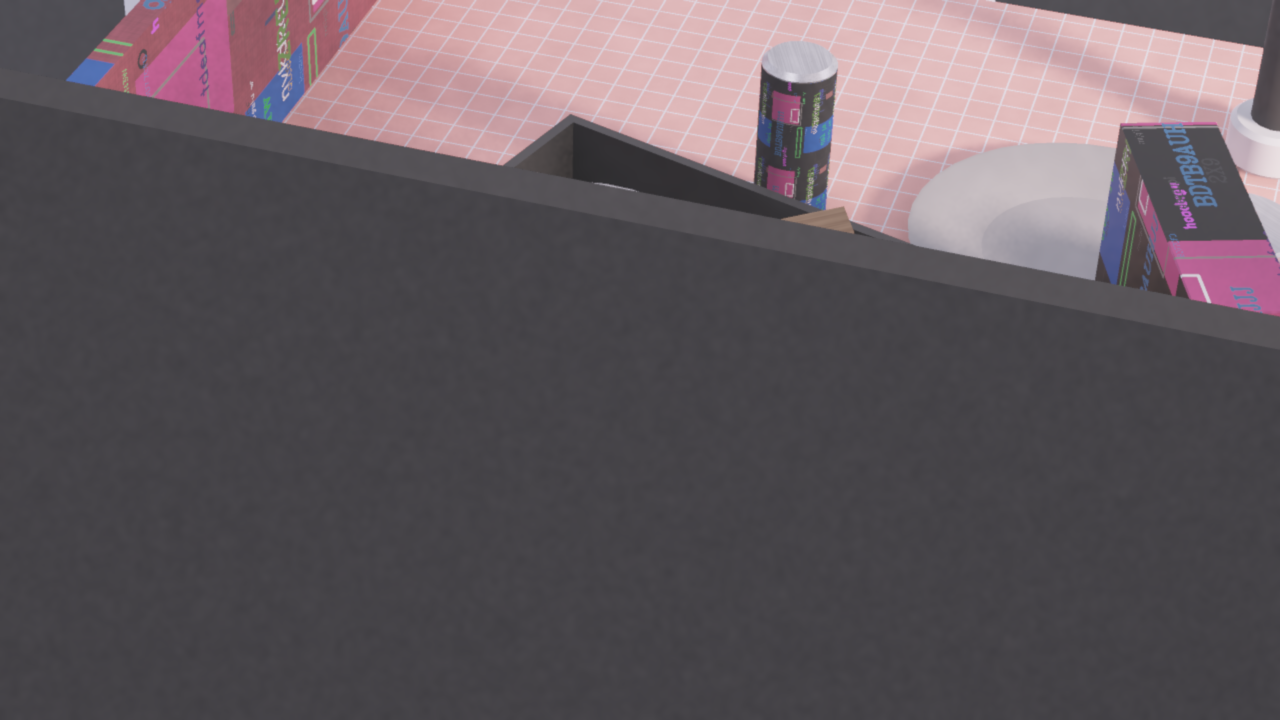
Question: What depth does the camera see the can located at column 796, row 121 at (feet)?
Answer: 6.1

Question: Length of the straight line joining the can located at column 796, row 121 and the surface at column 1014, row 230 (feet)?
Answer: 0.6

Question: How far are the surface at column 971, row 251 and the surface at column 54, row 73 from each other (feet)?
Answer: 6.8

Question: Say the depth of the surface at column 971, row 251. Use feet.
Answer: 6.2

Question: Given the surface at column 1041, row 197 and the surface at column 54, row 73, return the one closer to the camera.
Answer: surface at column 1041, row 197

